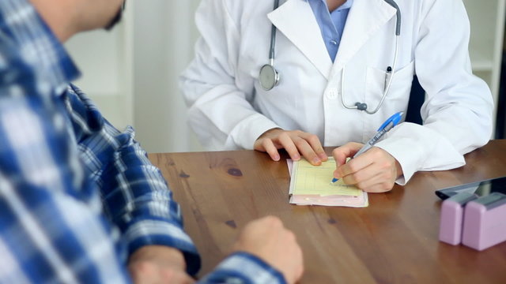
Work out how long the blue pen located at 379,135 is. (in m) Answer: Around 0.141 metres, longest side.
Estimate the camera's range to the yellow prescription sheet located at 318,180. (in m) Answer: That's 1.476 metres.
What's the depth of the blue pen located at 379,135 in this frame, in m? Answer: Around 1.554 metres.
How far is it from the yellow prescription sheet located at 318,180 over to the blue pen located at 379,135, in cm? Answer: approx 13.4 centimetres
